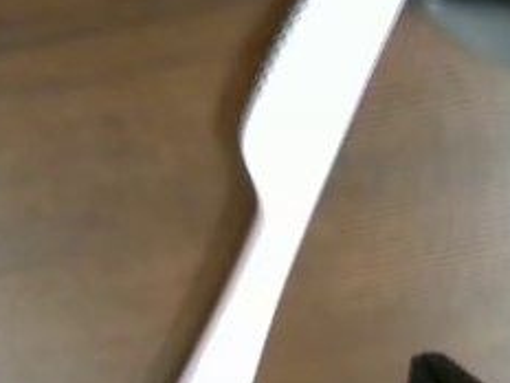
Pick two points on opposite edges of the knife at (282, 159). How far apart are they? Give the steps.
Actual span ~ 2.2 cm
Edge pixels: (240, 142), (326, 177)
Span in pixels = sqrt((326 - 240)**2 + (177 - 142)**2) = 93 px
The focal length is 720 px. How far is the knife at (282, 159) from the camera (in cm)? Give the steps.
Distance = focal length * actual span / span in pixels = 720 * 2.2 / 93 = 17.0 cm
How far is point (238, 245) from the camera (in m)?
0.17
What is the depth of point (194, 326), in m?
0.18
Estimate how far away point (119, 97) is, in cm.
15.5
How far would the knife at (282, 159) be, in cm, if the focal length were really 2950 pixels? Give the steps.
Distance = focal length * actual span / span in pixels = 2950 * 2.2 / 93 = 69.8 cm
